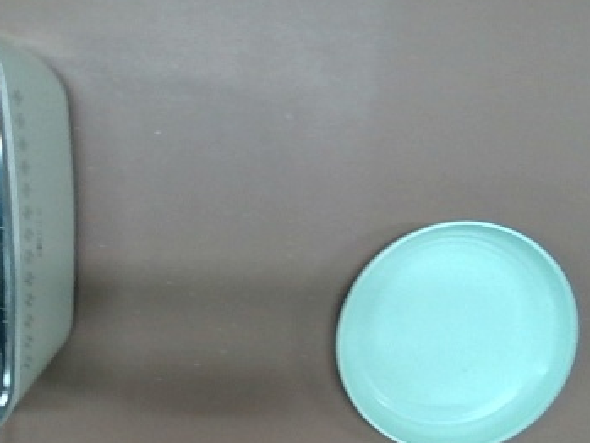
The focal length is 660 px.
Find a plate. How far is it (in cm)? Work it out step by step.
Pixel: (460, 318)
Endpoints: (337, 337), (577, 337)
Size in pixels = 577 − 337 = 240 px
Physical size ≈ 20.1 cm
Depth = focal length × physical size / size in pixels = 660 × 20.1 / 240 = 55.3 cm
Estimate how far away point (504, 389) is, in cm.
56.4
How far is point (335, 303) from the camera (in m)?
0.553
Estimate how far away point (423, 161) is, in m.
0.531
